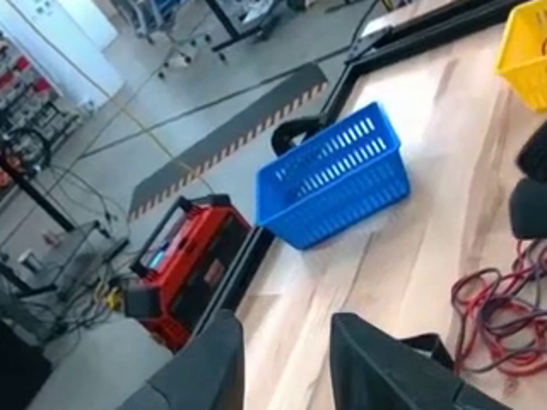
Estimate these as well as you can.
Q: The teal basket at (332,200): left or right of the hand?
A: In the photo, the teal basket at (332,200) is found to the right of the gripper.
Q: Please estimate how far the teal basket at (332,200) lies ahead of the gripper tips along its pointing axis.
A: Only counting the approach direction, the teal basket at (332,200) is forward of the fingertip plane by 399 mm.
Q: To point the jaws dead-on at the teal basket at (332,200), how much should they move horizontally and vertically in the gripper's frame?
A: Aligning the claw with the teal basket at (332,200) in the gripper frame takes 76 mm right and 87 mm down.
